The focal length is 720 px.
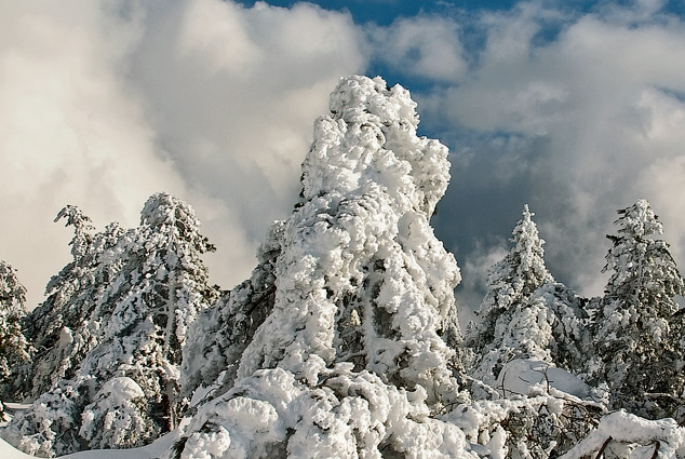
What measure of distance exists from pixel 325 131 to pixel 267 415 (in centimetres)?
544

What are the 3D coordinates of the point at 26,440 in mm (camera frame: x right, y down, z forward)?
(-8776, 5914, 20617)

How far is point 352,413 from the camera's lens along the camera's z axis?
7.82 metres

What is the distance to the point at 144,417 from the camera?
21756 millimetres

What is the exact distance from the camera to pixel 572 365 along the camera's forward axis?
27.1m

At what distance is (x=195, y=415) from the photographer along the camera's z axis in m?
8.19

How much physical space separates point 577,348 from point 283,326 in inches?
769

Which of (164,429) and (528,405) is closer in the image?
(528,405)

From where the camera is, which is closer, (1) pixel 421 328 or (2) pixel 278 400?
(2) pixel 278 400

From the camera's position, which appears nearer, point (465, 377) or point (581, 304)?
point (465, 377)

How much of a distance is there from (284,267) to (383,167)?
2.61m

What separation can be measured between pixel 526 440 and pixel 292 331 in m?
4.25

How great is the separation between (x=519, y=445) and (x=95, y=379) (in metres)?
15.5

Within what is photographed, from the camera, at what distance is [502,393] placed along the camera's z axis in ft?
37.8

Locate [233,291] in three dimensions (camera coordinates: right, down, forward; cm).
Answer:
(-170, 99, 1157)

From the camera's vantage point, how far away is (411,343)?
1011 centimetres

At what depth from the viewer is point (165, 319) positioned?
23.5 metres

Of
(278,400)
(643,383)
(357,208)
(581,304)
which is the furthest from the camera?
(581,304)

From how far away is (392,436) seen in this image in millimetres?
8305

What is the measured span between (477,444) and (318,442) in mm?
2642

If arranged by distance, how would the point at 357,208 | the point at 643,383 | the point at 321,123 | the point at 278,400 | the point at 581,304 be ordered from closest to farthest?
the point at 278,400
the point at 357,208
the point at 321,123
the point at 643,383
the point at 581,304

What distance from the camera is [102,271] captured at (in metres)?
28.1

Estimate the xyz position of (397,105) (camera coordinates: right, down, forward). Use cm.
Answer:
(97, -214, 1250)
